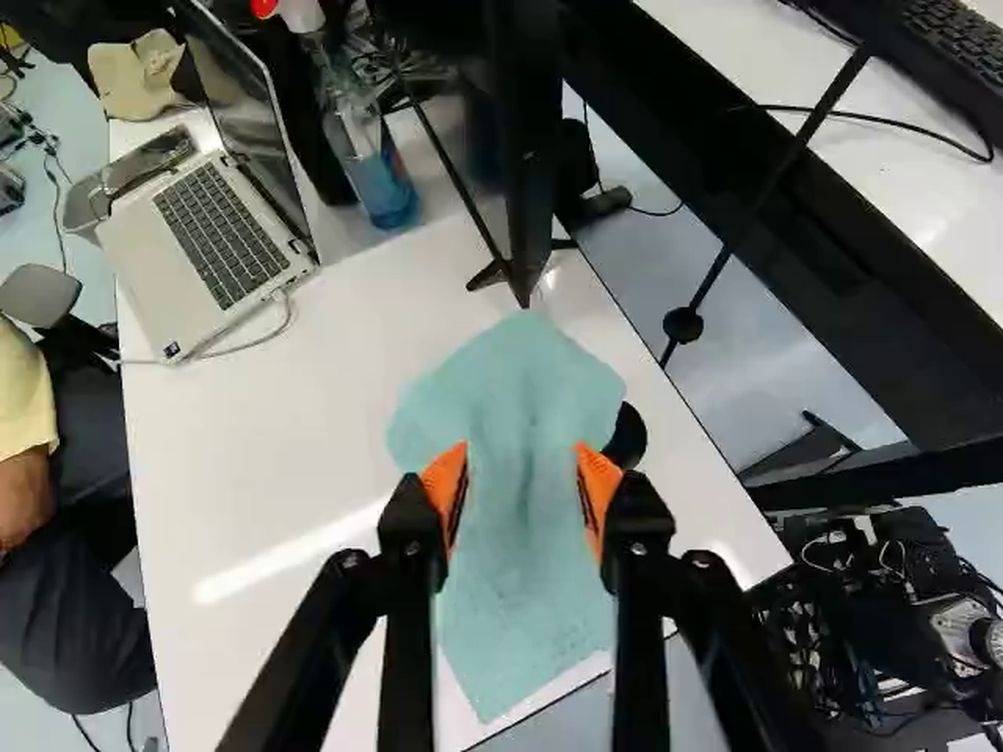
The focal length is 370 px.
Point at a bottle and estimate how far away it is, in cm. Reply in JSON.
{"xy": [356, 132], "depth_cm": 40.6}
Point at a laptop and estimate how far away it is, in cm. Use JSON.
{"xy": [204, 243], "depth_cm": 51.3}
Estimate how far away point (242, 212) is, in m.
0.529
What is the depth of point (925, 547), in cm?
81.3
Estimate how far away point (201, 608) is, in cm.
36.2
